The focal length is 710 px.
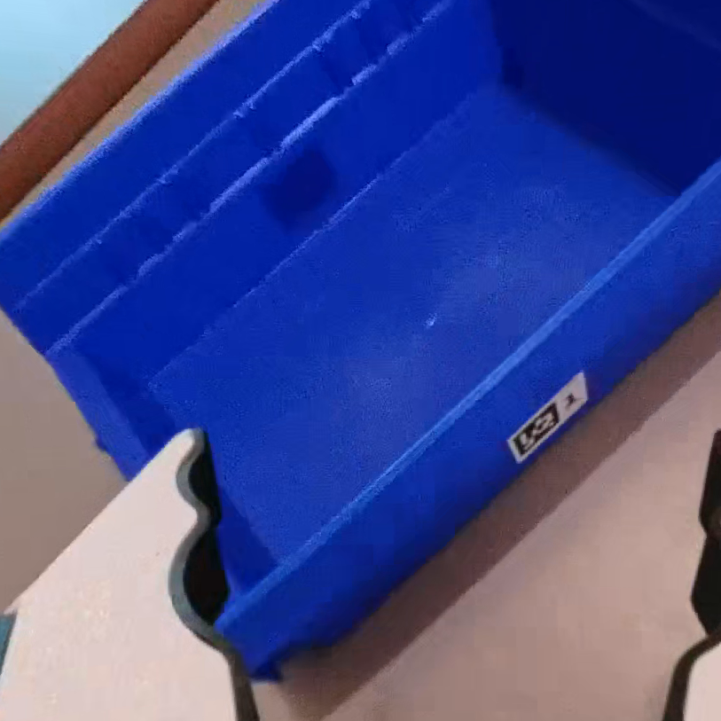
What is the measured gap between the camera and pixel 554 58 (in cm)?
37.0

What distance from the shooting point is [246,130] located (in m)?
0.37

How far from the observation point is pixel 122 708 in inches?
2.86

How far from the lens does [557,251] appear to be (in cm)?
35.1

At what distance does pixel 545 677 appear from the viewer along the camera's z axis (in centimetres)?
25.7

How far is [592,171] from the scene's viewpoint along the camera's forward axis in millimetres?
365

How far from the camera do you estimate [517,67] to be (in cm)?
40.4
